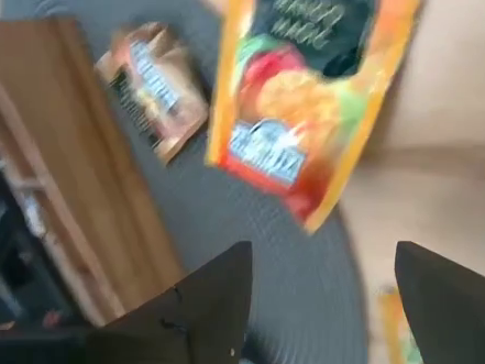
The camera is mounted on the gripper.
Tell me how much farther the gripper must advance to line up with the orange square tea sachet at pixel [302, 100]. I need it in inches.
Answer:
0.9
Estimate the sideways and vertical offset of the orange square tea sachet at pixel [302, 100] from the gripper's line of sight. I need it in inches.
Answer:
0.3 to the left, 1.7 up
